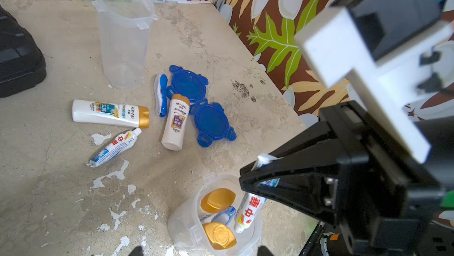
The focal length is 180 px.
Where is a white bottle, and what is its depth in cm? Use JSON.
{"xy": [179, 102], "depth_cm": 37.1}
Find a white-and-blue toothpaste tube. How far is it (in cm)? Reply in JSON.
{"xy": [124, 140], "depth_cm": 30.6}
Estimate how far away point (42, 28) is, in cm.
34.6
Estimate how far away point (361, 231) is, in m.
0.119
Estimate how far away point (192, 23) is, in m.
0.550
